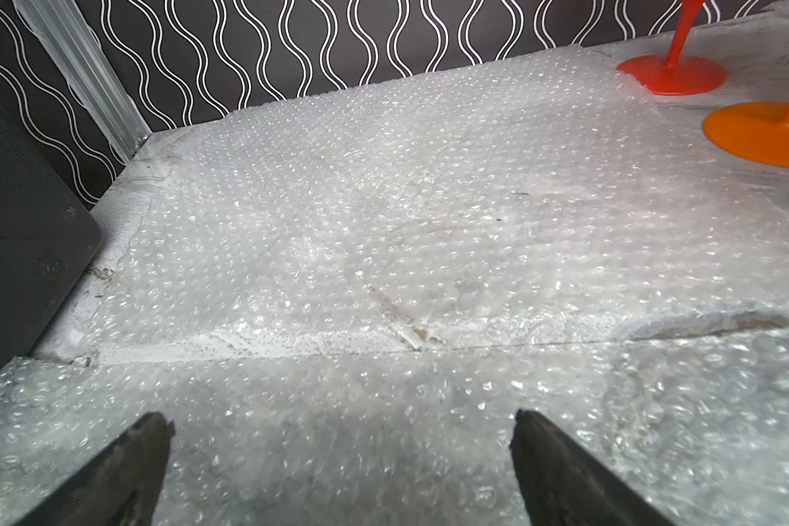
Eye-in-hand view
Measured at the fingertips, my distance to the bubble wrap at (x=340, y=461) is 2.8 inches.
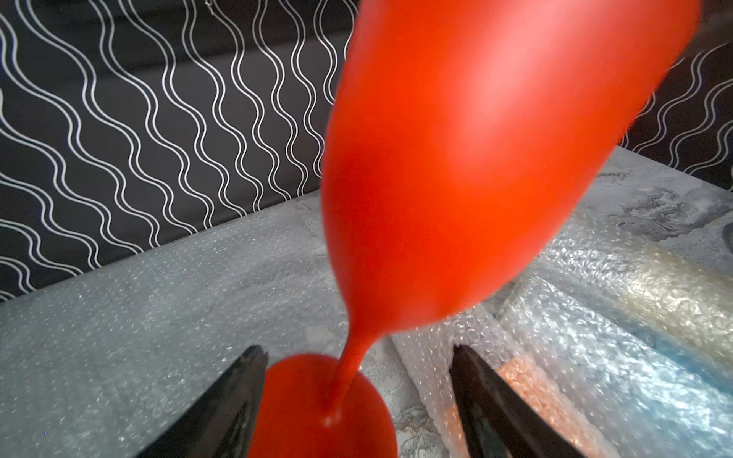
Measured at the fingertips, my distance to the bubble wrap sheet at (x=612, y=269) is 10.3 inches.
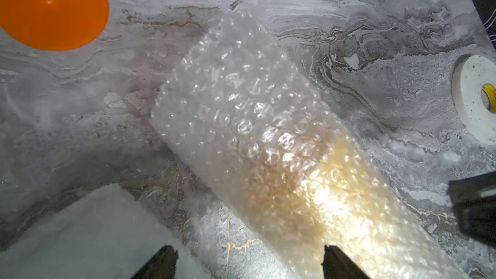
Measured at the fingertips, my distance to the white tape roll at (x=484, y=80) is 16.3 inches.
